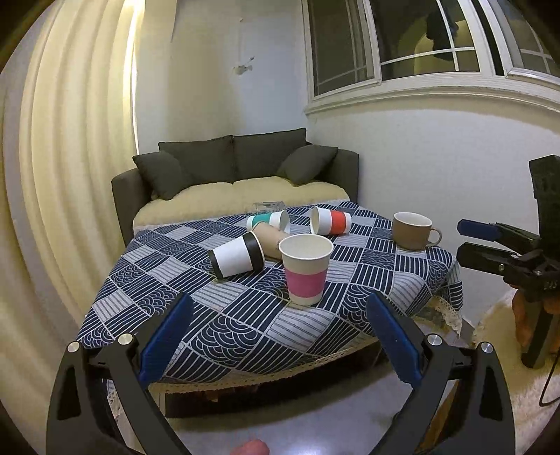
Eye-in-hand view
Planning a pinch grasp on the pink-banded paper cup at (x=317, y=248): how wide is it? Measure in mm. 60
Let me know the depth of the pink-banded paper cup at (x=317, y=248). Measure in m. 0.309
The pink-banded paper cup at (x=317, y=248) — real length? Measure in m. 0.105
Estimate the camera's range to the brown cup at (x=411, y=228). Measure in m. 0.416
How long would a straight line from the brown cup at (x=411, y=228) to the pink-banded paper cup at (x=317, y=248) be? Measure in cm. 25.9
